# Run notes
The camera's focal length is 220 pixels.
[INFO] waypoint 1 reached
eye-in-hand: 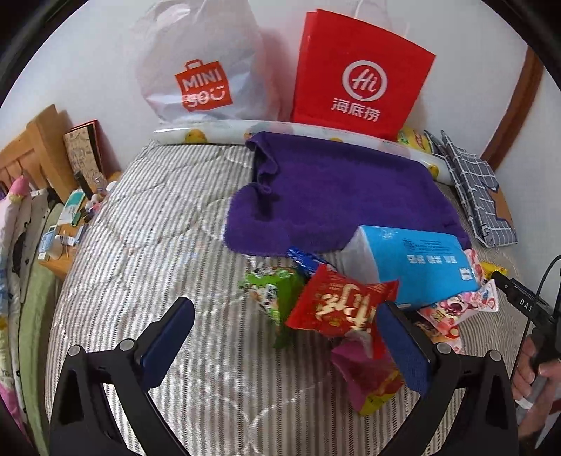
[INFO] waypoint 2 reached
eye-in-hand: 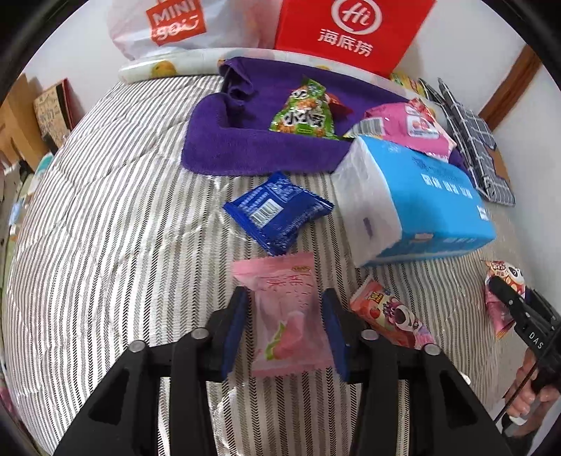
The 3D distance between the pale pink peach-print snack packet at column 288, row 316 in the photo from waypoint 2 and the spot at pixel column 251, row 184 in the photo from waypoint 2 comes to 104 mm.
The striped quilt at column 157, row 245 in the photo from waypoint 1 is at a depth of 215 mm.
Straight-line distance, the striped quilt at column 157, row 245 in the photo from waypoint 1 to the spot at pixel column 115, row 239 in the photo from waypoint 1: 68 mm.
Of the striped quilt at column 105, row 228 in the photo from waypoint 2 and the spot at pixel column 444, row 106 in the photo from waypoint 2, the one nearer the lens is the striped quilt at column 105, row 228 in the photo from waypoint 2.
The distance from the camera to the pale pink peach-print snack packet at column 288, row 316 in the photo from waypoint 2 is 118 mm.
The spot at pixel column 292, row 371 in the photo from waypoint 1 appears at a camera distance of 159 mm.
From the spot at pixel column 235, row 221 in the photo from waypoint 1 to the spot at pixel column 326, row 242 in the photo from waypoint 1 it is 95 mm.
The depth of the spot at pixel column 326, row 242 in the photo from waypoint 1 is 223 mm.
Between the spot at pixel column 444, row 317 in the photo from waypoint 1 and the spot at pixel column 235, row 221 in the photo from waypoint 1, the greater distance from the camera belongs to the spot at pixel column 235, row 221 in the photo from waypoint 1.
